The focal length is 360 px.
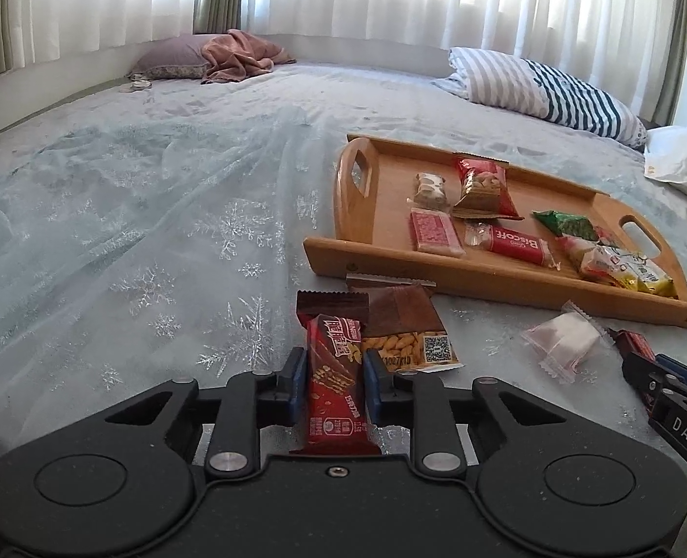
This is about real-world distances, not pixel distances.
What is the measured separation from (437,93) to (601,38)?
3.577ft

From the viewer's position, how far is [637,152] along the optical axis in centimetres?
101.5

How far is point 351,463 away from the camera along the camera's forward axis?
0.062 meters

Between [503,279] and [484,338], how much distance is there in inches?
1.73

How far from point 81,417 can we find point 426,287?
0.204m

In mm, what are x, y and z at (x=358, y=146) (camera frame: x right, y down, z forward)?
(15, -132, 347)

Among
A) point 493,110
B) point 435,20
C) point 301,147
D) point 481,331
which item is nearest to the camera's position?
point 481,331

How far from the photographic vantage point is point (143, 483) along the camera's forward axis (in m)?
0.049

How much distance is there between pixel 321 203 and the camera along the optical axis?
12.22 inches

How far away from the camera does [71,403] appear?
132 millimetres

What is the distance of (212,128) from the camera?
42.5 centimetres

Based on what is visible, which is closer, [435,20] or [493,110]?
[493,110]

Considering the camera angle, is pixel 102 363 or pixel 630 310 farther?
pixel 630 310

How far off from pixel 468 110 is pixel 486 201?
71.8cm

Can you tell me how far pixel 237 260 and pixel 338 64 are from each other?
1.572 metres

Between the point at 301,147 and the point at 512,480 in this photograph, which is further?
the point at 301,147

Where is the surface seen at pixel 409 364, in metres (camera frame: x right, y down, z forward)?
(0.033, 0.043, 0.178)

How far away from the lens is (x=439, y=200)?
30.7cm

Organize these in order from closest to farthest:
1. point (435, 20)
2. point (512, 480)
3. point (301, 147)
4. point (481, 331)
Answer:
point (512, 480) → point (481, 331) → point (301, 147) → point (435, 20)

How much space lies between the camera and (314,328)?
16.1cm

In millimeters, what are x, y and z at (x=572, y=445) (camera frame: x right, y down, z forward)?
(47, 34, 58)

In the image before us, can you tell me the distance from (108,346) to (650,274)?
418 millimetres

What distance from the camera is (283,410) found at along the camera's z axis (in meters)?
0.099
